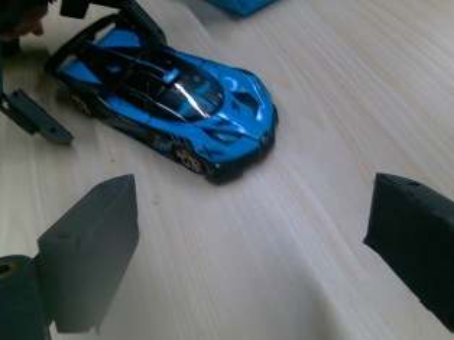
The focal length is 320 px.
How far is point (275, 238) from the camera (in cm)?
15.8
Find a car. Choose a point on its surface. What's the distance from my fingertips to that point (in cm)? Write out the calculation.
Where the fingertips would meet: at (249, 191), depth ≈ 11.2 cm
Car: at (190, 104), depth ≈ 17.9 cm
Forward = object depth − fingertip depth = 17.9 − 11.2 = 6.7 cm
Right of the fingertips ≈ -2.9 cm
Down from the fingertips ≈ -4.5 cm
Straight-line distance = √(forward² + right² + down²) = √(6.7² + (-2.9)² + (-4.5)²) = 8.6 cm
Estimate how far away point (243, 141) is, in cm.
17.0
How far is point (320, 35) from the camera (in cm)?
24.1
